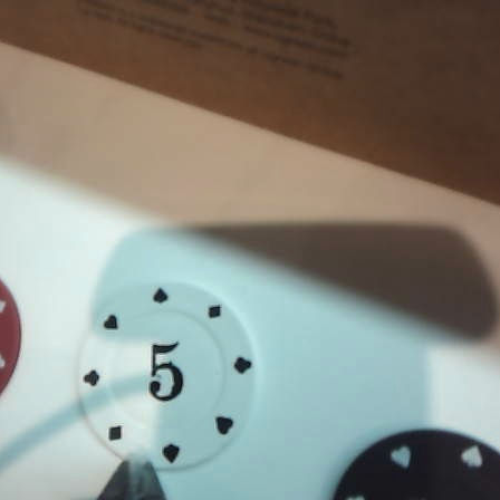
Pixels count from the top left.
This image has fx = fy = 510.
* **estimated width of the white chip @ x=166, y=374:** 3.8 cm.
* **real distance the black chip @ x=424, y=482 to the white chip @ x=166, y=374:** 5.3 cm.
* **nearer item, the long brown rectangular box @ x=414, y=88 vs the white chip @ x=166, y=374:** The long brown rectangular box.
